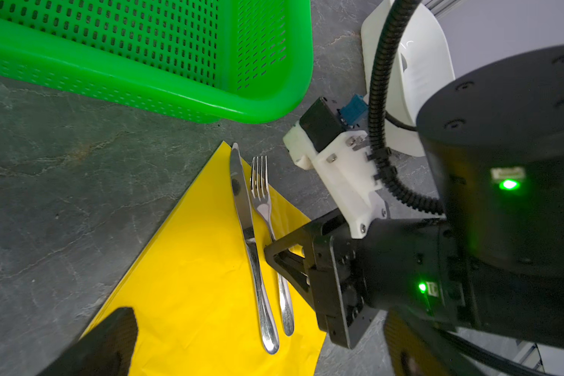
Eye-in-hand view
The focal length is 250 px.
1. If this image were split down the middle into two tiles, which tile would hold the part of the green basket seen at (181, 36), right or left?
Left
2. Facing the same way as the lens, would the green basket seen at (181, 36) be off to your right or left?
Left
